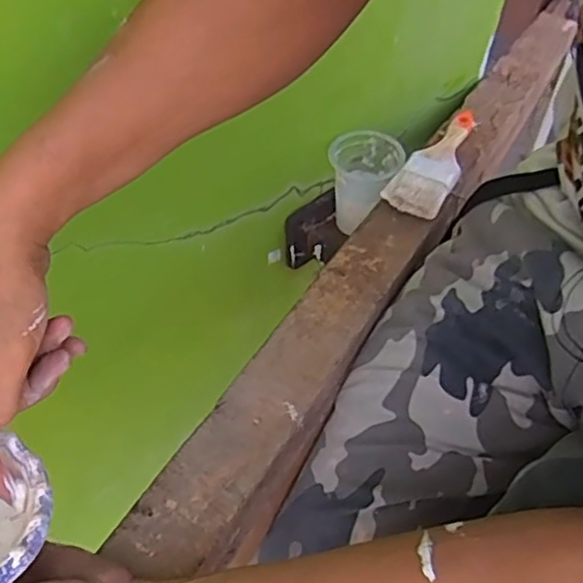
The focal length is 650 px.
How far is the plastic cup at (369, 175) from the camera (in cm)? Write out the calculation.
Edge pixels: (396, 139), (337, 227)
True size parallel to the image plane ~ 10.8 cm
Size in pixels = sqrt((396 - 337)**2 + (227 - 139)**2) = 106 px
Distance from the camera = focal length * true size / size in pixels = 650 * 10.8 / 106 = 66.2 cm
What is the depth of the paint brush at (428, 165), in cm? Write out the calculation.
Edge pixels: (472, 113), (394, 209)
True size parallel to the image plane ~ 11.8 cm
Size in pixels = sqrt((472 - 394)**2 + (209 - 113)**2) = 124 px
Distance from the camera = focal length * true size / size in pixels = 650 * 11.8 / 124 = 61.9 cm
